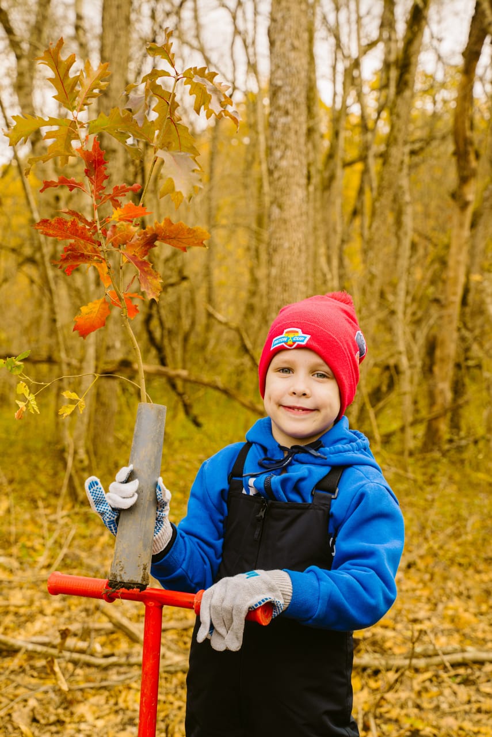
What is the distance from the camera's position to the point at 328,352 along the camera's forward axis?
202cm

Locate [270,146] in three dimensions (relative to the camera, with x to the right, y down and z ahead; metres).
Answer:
(0.19, -1.67, 4.55)

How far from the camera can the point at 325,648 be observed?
6.22 ft

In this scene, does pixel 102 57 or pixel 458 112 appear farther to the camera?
pixel 458 112

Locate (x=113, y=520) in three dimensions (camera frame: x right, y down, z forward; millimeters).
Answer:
(-362, 415, 1646)

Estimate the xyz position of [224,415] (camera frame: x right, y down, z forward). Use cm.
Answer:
(-36, 79, 1020)

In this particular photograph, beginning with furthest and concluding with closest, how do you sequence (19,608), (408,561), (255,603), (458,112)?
(458,112) > (408,561) > (19,608) > (255,603)

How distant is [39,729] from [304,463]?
7.59ft

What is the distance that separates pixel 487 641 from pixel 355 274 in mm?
4169

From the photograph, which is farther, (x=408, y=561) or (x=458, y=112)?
(x=458, y=112)

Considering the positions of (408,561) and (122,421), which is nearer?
(408,561)

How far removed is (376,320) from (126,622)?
14.6ft

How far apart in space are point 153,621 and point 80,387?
5.14 metres

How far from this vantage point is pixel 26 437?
8.69 m

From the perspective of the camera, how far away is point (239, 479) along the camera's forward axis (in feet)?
6.87

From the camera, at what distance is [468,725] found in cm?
335

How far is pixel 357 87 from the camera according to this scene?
26.8 ft

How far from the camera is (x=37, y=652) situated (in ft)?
12.1

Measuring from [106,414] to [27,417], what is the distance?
2.41 metres

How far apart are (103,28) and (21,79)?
121 cm

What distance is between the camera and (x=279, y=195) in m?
4.44

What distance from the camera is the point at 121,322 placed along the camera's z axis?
7.11m

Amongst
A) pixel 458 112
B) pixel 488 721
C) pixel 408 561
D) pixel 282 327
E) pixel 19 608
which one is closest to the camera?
pixel 282 327
